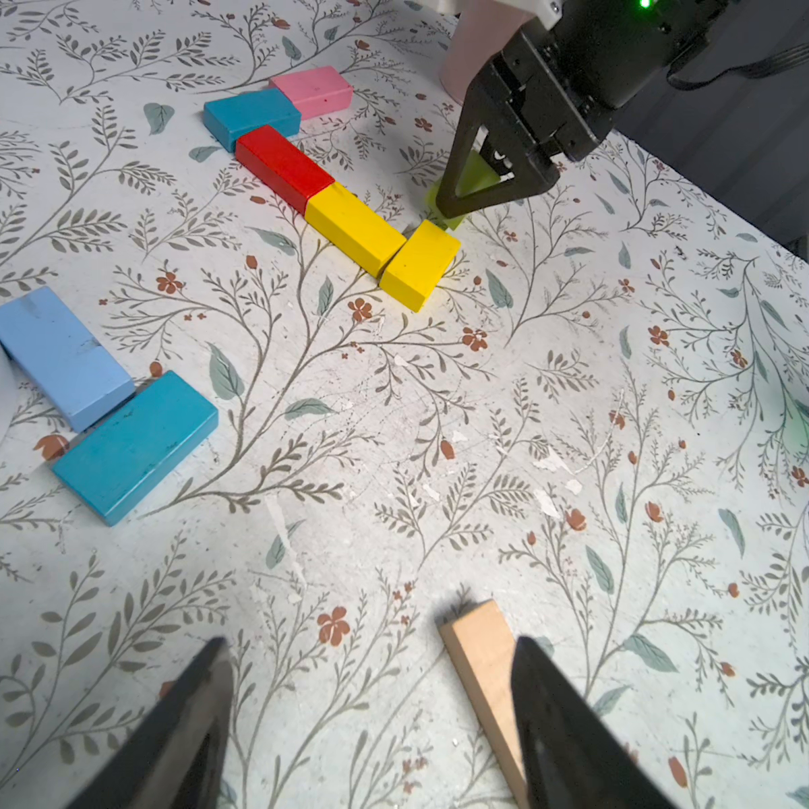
50mm wide hole, the yellow block at 341,217 pass or not
Answer yes or no. -> Yes.
How long would a straight line from the teal block at 135,447 to the red block at 270,156 be? In millimetres, please. Number only. -> 196
How wide is the teal block at 135,447 from the gripper's point of view? In millimetres, please. Number only. -> 32
What's your best estimate of how long the yellow block at 341,217 is? In millimetres, please. Number only. -> 61
Estimate, in the real 3D scene, the distance from the yellow block at 341,217 to the pink block at 319,91. In millimetres, please. Number only. -> 121
